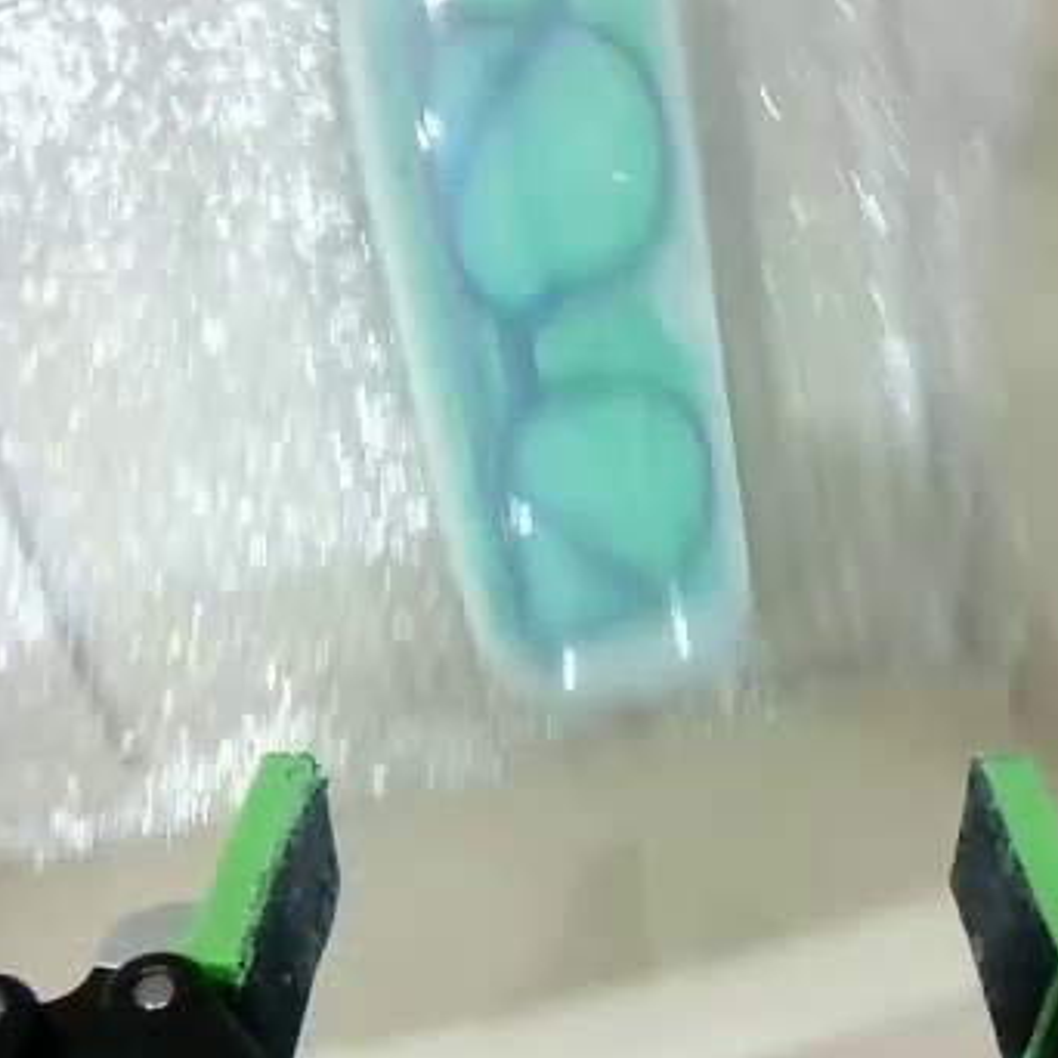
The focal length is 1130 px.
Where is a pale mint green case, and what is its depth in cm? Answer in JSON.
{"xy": [515, 41], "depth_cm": 21.8}
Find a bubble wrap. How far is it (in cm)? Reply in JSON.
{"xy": [75, 536], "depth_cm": 25.0}
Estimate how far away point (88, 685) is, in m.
0.26
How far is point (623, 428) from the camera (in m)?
0.25
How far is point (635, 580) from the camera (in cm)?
25.9
